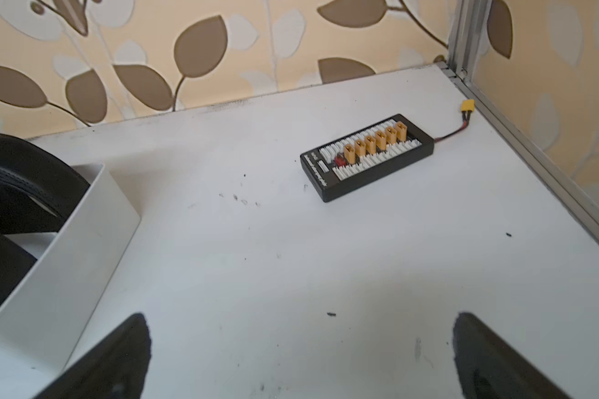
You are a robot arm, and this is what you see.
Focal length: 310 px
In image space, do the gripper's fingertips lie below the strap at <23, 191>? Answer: Yes.
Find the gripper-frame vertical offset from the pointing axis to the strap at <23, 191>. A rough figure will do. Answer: Move the gripper 5 centimetres down.
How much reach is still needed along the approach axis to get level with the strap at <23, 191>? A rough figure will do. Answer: Still 15 centimetres.
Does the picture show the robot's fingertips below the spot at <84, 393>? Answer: No.
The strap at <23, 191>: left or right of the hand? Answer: Looks like left.
